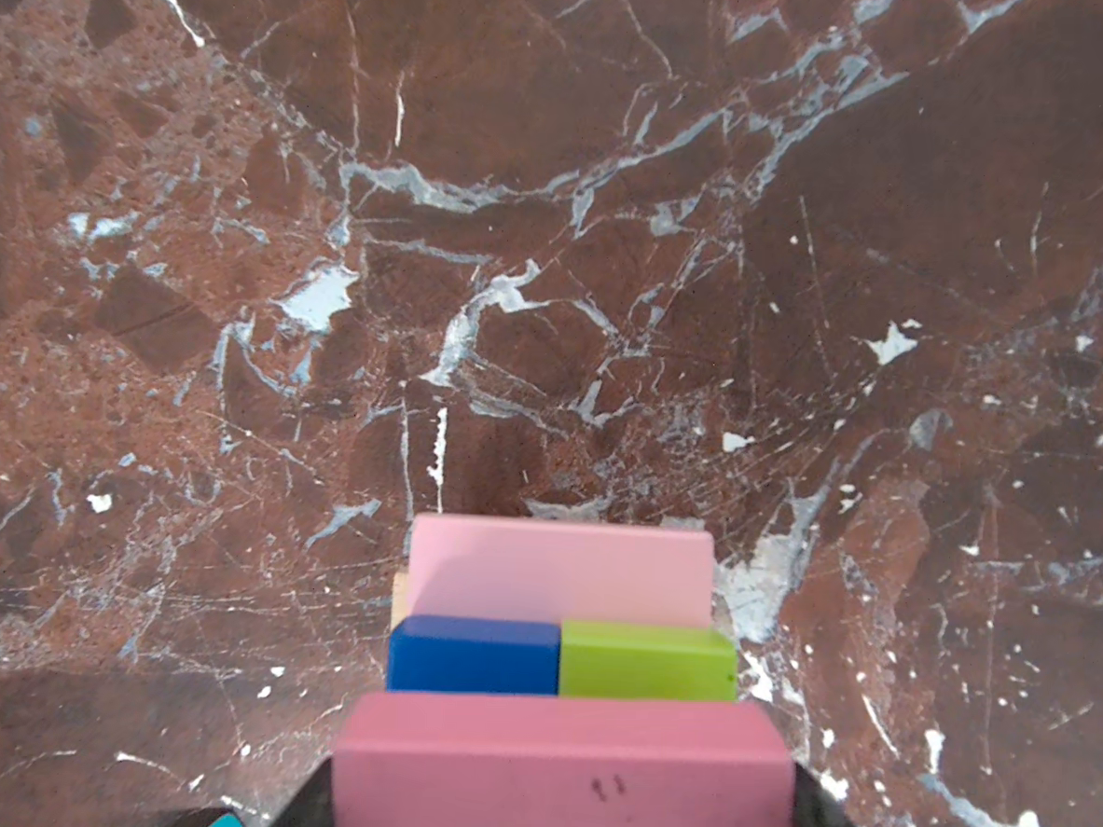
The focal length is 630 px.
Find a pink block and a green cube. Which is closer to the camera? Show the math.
Pink block: pixel (541, 826), depth ≈ 8.4 cm
Green cube: pixel (621, 663), depth ≈ 10.9 cm
Depths: 8.4 < 10.9
Closer: pink block
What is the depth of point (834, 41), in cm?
17.9
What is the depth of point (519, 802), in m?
0.083
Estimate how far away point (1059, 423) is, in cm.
17.1
